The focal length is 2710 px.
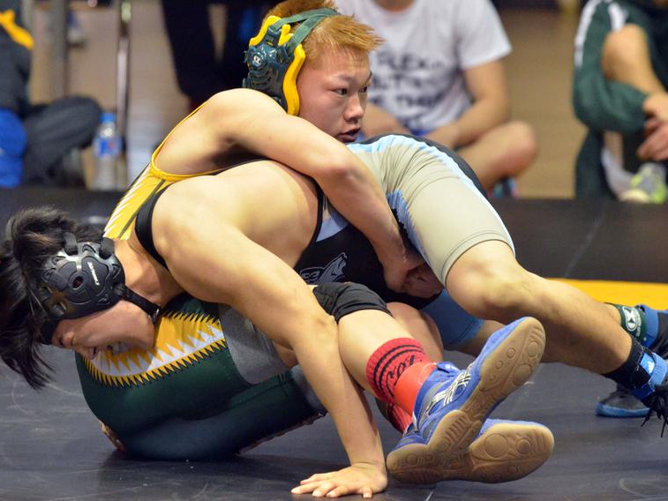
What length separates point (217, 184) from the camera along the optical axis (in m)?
4.86

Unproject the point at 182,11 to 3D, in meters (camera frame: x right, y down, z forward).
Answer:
(-0.77, -1.21, 13.72)

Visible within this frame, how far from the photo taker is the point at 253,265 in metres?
4.55

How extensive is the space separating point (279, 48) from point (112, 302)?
0.83m

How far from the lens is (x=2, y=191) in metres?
10.2

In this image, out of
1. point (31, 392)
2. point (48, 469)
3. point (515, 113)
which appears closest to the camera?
point (48, 469)

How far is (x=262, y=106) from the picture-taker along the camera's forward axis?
522 centimetres

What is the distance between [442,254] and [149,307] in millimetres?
555

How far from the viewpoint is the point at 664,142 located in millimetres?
9938

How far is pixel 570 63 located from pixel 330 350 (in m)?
16.3

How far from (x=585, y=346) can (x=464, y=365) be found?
1.49 meters

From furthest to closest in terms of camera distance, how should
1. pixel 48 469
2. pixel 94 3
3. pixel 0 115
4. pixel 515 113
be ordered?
1. pixel 515 113
2. pixel 94 3
3. pixel 0 115
4. pixel 48 469

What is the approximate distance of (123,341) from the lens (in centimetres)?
492

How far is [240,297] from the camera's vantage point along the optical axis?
461 centimetres

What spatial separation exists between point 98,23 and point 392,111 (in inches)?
451

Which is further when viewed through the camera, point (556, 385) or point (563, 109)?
point (563, 109)

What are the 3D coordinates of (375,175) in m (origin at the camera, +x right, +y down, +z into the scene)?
(0.08, -0.15, 5.46)

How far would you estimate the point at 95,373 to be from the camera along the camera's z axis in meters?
5.10

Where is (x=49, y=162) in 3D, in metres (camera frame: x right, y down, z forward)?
(-1.12, -0.35, 10.73)

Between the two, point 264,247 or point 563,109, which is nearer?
point 264,247

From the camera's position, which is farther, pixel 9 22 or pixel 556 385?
pixel 9 22

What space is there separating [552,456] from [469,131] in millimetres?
5506

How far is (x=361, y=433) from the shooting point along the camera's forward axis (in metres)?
4.55
